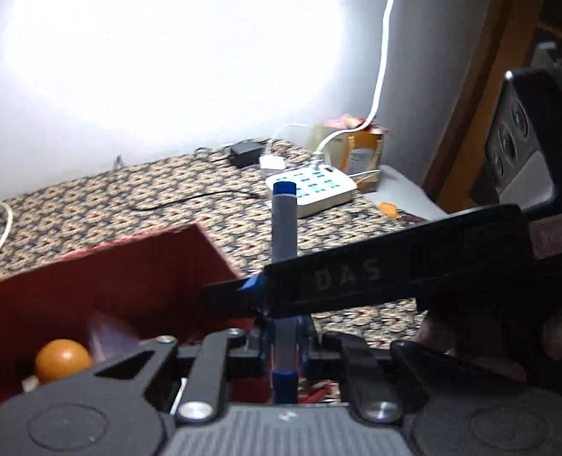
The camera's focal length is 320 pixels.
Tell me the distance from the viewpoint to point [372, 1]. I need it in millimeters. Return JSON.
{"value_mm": 679}
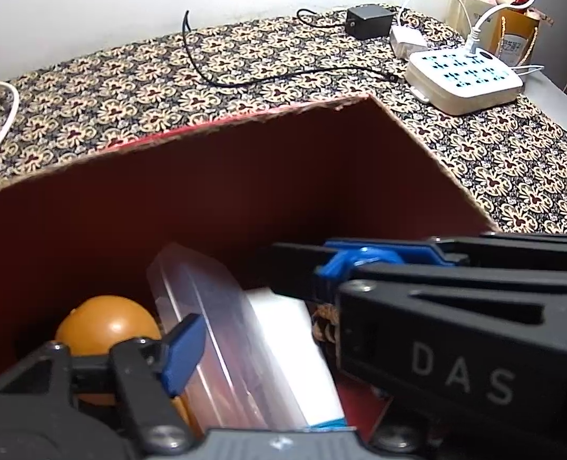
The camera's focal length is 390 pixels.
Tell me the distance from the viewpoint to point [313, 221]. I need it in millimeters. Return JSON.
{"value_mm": 254}
